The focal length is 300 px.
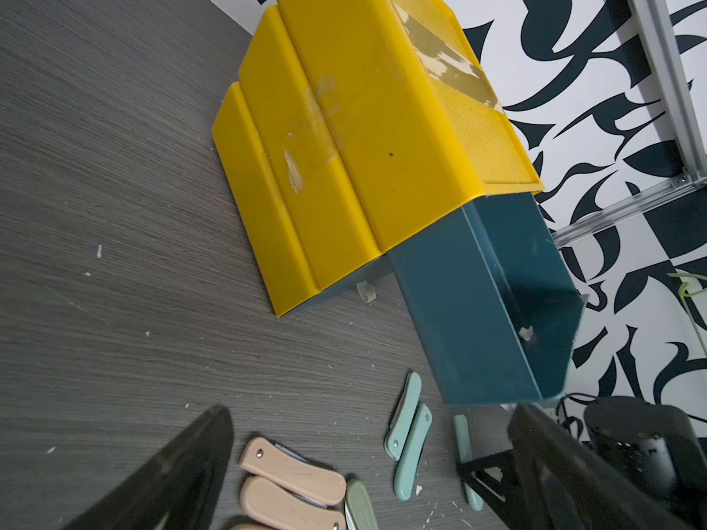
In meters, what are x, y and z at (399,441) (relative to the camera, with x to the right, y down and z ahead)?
(0.052, 0.183, 0.333)

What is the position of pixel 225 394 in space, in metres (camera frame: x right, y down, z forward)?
(-0.103, 0.097, 0.248)

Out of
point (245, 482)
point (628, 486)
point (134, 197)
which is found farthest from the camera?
point (134, 197)

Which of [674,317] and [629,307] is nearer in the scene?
[674,317]

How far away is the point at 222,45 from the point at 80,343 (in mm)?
373

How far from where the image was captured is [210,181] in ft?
1.016

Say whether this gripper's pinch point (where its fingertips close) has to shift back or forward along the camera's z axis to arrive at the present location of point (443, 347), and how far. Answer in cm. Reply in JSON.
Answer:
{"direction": "forward", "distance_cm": 7.8}

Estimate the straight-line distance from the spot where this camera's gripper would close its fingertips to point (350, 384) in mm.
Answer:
242

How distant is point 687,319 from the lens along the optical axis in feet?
1.952

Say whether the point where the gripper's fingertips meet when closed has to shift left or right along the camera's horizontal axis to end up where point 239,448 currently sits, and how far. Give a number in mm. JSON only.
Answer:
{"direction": "left", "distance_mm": 93}

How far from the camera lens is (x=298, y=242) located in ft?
0.827

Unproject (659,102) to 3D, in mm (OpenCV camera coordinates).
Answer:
(583, -290, 525)

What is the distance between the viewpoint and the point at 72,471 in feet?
0.602

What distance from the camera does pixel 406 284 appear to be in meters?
0.186

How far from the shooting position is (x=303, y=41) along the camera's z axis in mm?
208

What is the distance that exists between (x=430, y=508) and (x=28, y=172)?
461 millimetres

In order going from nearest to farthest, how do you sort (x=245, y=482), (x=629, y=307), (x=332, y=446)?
(x=245, y=482) → (x=332, y=446) → (x=629, y=307)

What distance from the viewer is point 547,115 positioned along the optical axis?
1.833ft

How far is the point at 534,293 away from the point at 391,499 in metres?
0.245

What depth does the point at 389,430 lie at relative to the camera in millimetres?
337

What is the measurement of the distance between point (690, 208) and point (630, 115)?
29.2 cm

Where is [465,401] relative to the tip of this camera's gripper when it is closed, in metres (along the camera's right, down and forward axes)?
(0.060, 0.026, 0.075)

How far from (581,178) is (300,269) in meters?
0.759

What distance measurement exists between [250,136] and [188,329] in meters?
0.164

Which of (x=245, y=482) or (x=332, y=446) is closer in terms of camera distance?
(x=245, y=482)

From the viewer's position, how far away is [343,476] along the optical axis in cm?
28.5

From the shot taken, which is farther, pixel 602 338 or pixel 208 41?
pixel 602 338
